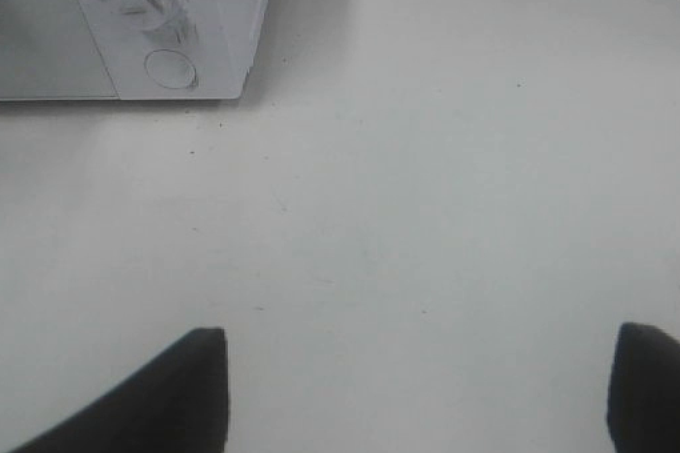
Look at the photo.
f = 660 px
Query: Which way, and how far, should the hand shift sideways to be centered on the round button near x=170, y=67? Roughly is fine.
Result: left: 17 centimetres
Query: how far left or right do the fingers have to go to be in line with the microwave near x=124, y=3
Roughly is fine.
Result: left: 18 centimetres
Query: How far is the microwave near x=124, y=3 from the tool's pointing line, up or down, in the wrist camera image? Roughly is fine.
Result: up: 4 centimetres
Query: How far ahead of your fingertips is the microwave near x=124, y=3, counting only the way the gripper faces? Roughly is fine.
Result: approximately 35 centimetres
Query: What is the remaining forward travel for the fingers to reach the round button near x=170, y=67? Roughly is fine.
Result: approximately 39 centimetres
